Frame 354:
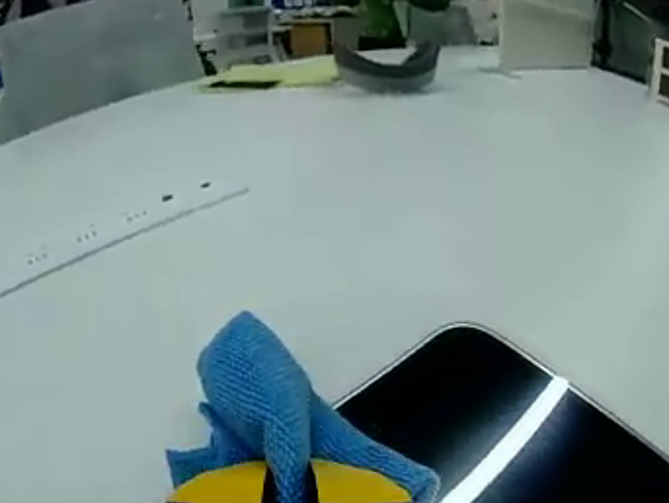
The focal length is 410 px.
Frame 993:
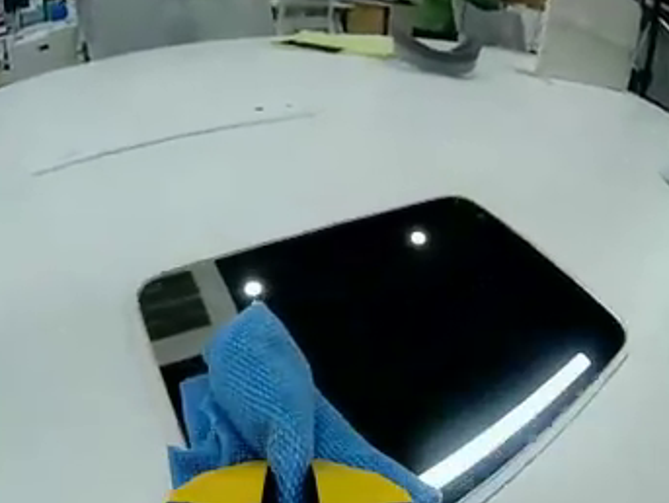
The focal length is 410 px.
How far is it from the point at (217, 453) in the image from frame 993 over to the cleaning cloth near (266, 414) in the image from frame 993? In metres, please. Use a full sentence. Between the point at (217, 453) in the image from frame 993 and the cleaning cloth near (266, 414) in the image from frame 993, the distance is 0.021 m.
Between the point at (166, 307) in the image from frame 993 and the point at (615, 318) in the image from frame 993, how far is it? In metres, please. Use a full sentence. From the point at (615, 318) in the image from frame 993 to the point at (166, 307) in the image from frame 993 it is 0.246 m.
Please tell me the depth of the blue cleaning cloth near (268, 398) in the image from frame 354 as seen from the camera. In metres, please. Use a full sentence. The blue cleaning cloth near (268, 398) in the image from frame 354 has a depth from the camera of 0.112 m.
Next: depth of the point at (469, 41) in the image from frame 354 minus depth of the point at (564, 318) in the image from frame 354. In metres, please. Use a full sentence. The point at (469, 41) in the image from frame 354 sits deeper in the scene than the point at (564, 318) in the image from frame 354, by 1.213 m.
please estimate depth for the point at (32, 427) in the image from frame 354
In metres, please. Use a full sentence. The estimated depth of the point at (32, 427) in the image from frame 354 from the camera is 0.134 m.
